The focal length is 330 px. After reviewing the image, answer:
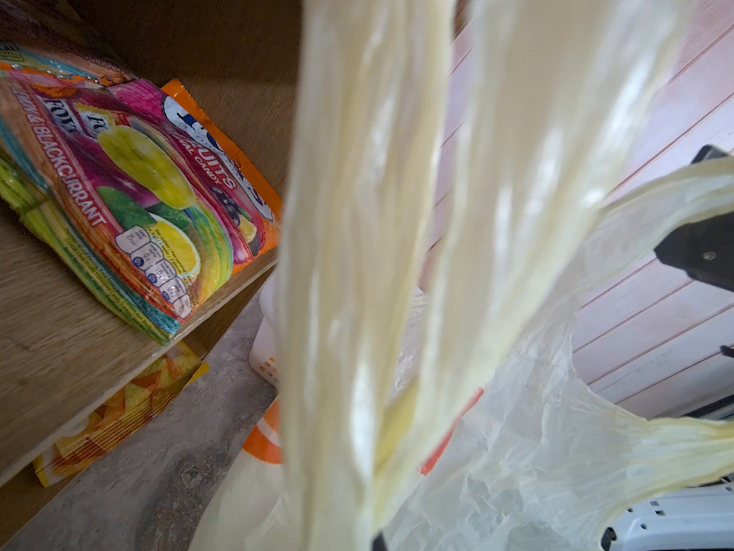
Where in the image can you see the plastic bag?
[364, 244]

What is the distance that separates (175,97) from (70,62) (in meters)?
0.072

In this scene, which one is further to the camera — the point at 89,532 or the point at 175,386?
the point at 175,386

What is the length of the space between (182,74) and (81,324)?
199mm

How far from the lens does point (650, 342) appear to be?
0.683 m

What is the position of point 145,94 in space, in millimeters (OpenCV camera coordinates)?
(-139, -105, 202)

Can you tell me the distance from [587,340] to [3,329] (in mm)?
832

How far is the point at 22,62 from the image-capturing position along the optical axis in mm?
151

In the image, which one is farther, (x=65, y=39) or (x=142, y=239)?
(x=65, y=39)

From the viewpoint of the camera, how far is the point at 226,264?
0.178 meters

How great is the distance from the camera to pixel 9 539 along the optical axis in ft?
0.546

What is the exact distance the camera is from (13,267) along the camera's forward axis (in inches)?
4.71

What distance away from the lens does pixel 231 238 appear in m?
0.184

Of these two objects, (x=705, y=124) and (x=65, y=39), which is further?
(x=705, y=124)

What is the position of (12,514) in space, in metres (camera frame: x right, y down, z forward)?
(-0.210, 0.132, 0.173)

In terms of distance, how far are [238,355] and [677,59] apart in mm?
738

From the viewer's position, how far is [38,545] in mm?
184

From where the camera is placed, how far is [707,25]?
0.528 meters
